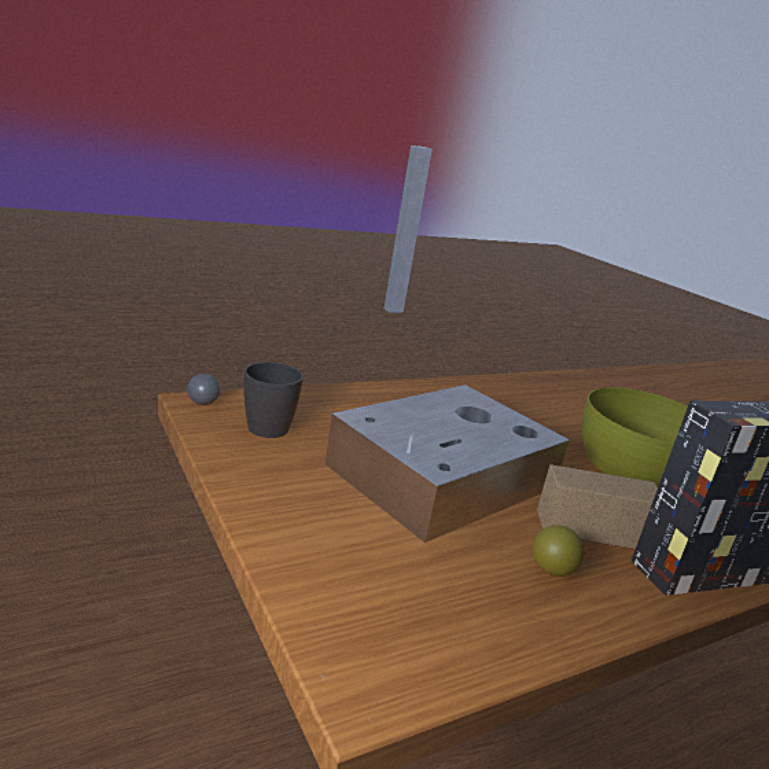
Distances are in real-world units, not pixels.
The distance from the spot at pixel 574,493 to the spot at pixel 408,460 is 6.2 in.
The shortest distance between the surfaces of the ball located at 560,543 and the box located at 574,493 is 1.3 in.
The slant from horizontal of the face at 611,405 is 83°.
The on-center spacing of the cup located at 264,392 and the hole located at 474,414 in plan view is 8.6 in.
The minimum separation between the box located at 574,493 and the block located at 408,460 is 0.7 in.
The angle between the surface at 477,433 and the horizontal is 0°.
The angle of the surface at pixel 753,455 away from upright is 0°.
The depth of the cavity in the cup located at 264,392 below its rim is 2.4 in.
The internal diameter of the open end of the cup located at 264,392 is 2.3 in.
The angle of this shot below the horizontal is 22°.
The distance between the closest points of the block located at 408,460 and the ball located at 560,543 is 2.5 in.
